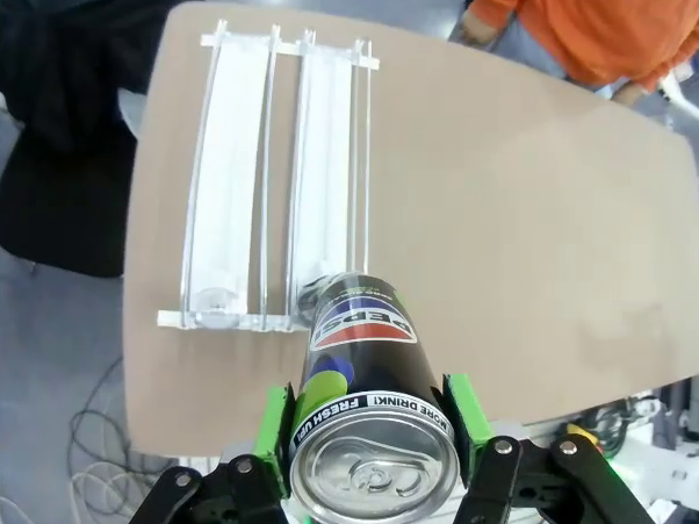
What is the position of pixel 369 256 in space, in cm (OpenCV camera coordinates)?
(2.5, -0.7, 52.4)

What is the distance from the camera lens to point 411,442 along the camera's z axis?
10.8 centimetres

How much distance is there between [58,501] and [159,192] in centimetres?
134.4

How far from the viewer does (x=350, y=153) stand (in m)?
0.53

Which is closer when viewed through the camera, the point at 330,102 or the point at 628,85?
the point at 330,102

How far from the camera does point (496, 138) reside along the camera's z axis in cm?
60.1

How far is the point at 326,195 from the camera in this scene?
0.51m

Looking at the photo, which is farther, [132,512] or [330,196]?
[132,512]

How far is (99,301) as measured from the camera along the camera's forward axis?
1209 millimetres

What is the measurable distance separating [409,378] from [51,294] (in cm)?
145.2

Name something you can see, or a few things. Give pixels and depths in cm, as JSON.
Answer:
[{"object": "dark can", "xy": [358, 334], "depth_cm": 15.0}]

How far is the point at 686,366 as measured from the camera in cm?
70.7

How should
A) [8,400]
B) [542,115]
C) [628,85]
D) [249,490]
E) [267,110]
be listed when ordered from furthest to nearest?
[8,400] > [628,85] > [542,115] > [267,110] > [249,490]

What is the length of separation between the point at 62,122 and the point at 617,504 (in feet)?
3.43

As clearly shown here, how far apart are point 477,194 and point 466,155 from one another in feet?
0.20

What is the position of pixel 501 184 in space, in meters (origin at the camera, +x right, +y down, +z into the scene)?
(0.225, -0.116, 0.593)

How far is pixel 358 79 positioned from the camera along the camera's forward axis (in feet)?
1.79

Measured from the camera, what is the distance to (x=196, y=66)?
1.578 ft
